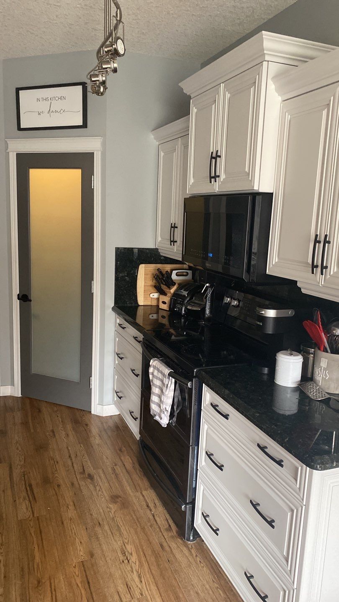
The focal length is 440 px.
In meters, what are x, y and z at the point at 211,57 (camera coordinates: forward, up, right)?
(3.37, 1.85, 0.32)

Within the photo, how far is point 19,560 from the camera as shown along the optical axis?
84.9 inches

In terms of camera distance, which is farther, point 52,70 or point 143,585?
point 52,70

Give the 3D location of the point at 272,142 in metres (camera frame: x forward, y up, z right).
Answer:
(2.01, 0.72, 0.46)

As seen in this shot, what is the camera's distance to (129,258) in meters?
3.58

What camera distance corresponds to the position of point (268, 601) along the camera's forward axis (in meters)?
1.62

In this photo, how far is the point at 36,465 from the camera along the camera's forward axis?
2957 millimetres

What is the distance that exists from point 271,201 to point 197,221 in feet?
2.19

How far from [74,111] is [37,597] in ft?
10.2

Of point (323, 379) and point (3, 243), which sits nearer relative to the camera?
point (323, 379)

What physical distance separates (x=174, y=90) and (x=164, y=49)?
0.31 metres

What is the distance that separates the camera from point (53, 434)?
337 cm

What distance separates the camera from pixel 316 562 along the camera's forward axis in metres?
1.43

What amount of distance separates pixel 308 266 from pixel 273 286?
1.92 ft

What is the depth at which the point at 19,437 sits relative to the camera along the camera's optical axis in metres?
3.30

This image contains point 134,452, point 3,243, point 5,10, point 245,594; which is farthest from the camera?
point 3,243

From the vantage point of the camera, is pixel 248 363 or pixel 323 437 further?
pixel 248 363

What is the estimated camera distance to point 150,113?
3459mm

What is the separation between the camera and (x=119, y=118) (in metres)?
3.36

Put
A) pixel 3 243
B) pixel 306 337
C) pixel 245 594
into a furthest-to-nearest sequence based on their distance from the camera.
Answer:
pixel 3 243 → pixel 306 337 → pixel 245 594

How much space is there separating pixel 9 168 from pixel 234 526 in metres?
3.16

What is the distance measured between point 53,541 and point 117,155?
8.60ft

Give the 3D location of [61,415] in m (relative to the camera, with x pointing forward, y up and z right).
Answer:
(3.68, -0.95, -0.90)
